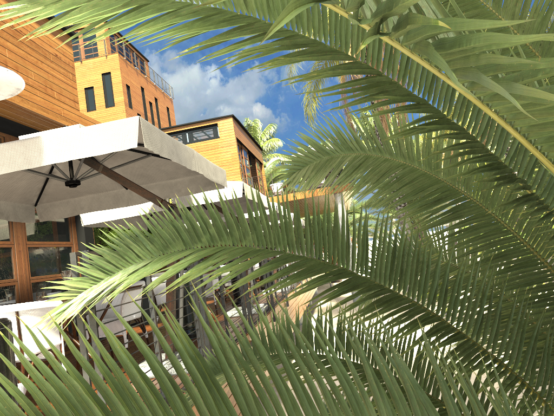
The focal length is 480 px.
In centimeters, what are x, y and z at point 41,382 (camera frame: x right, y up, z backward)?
(-42, -33, -86)

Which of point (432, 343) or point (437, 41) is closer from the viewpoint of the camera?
point (437, 41)

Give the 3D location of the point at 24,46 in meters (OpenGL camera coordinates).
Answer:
(-3.40, 2.04, -6.46)

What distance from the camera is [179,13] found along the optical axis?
146 centimetres

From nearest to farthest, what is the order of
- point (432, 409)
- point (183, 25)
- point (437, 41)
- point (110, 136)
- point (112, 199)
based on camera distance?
1. point (437, 41)
2. point (432, 409)
3. point (183, 25)
4. point (110, 136)
5. point (112, 199)

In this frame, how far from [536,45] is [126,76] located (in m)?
32.5

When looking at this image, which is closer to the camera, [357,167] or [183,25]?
[183,25]

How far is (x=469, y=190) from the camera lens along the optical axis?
211 cm

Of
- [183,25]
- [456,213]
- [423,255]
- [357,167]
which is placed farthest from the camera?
[357,167]

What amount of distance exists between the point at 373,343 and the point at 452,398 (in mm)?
206

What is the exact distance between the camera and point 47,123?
6263 millimetres

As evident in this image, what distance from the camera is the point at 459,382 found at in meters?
1.33

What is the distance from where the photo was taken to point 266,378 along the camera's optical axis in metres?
0.96

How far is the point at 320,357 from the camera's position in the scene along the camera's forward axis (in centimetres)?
213

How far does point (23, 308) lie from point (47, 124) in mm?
3702

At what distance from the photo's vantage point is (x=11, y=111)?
5647mm

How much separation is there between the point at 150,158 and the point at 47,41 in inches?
134

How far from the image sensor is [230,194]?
6508mm

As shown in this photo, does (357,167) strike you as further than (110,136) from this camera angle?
No

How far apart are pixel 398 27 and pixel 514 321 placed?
82.1 inches

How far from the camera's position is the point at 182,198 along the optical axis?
6.59 m

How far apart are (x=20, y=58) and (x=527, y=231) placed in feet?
21.4

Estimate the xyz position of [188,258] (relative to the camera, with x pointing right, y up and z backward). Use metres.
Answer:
(-0.34, -0.23, -1.82)
